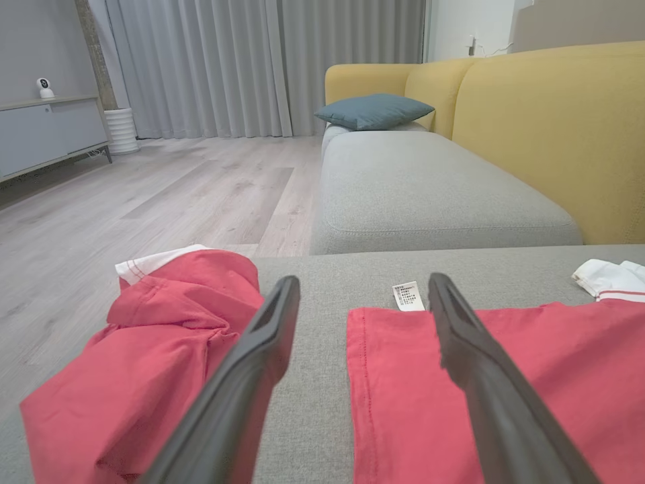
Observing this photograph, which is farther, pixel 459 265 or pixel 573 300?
pixel 459 265

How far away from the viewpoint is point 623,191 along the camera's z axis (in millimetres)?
563

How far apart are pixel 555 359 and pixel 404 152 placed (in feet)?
3.14

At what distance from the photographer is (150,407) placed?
0.694 ft

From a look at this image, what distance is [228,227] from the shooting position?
5.030 ft

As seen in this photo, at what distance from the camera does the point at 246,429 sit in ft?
0.21

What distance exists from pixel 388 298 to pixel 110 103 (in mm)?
3489

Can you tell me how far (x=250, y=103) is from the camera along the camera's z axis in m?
3.62

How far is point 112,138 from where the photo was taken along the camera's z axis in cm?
297.1

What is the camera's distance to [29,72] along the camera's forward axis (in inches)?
97.53

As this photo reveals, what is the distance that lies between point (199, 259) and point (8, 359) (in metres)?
0.90

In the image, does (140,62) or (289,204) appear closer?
(289,204)

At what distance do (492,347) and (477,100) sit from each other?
4.694 feet

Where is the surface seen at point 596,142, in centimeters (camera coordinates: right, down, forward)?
(57.4, -21.2, 62.4)

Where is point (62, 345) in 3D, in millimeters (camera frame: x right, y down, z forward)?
(-681, 272, 908)

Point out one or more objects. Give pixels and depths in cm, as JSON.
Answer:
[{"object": "blue cushion", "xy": [372, 111], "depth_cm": 164.8}, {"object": "garment", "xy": [570, 390], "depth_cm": 21.3}]

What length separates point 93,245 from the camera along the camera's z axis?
1438mm

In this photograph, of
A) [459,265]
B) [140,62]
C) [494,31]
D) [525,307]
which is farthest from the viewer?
[140,62]
